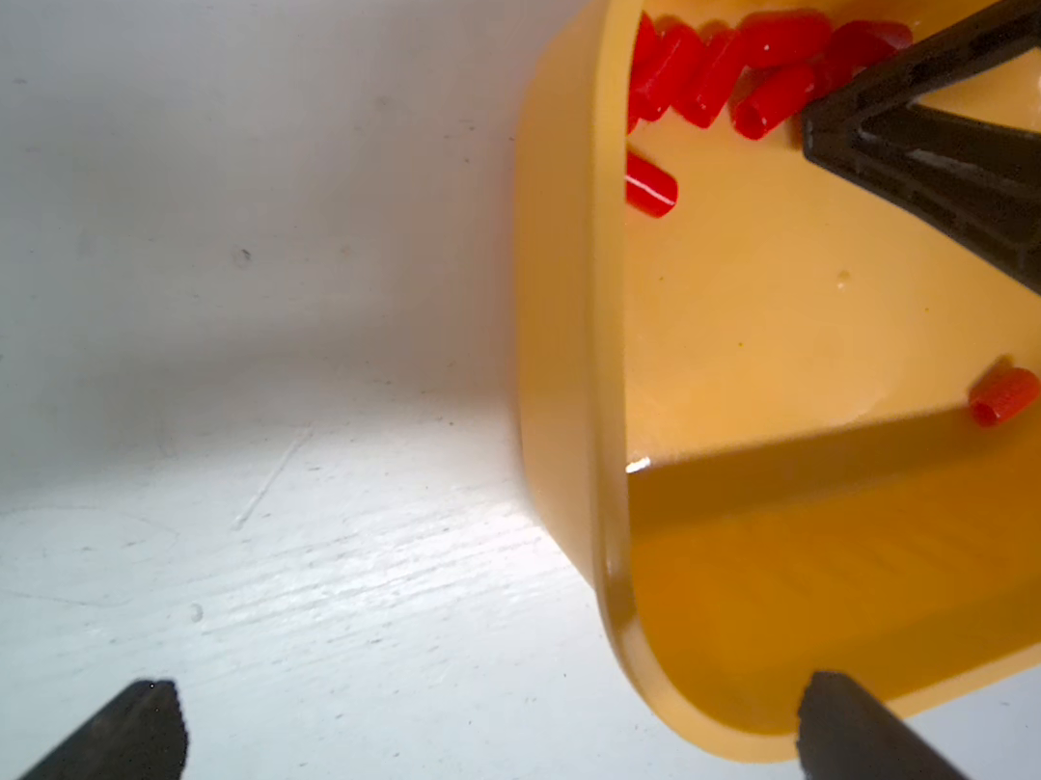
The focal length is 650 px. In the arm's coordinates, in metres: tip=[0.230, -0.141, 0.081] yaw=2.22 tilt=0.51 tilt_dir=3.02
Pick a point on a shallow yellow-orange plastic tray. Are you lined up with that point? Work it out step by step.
Shallow yellow-orange plastic tray: at (790, 515)
Where the gripper would land: (391, 525)
Offset right in the image ≈ 0.119 m
Offset up in the image ≈ -0.011 m
Image right, in the arm's axes = (cos(yaw), sin(yaw)) = (cos(2.22), sin(2.22)) = (-0.605, 0.797)
Image up, in the arm's axes = (-sin(yaw), cos(yaw)) = (-0.797, -0.605)
Move = offset right * image right + offset up * image up = 0.119 * (-0.605, 0.797) + (-0.011) * (-0.797, -0.605) = (-0.063, 0.101) m
Target = tip + move = (0.230, -0.141) + (-0.063, 0.101) = (0.167, -0.040) m
Length of the move = sqrt((-0.063)^2 + 0.101^2) = 0.119 m
Lined up (within 0.02 m)? 0.119 >= 0.02, so no
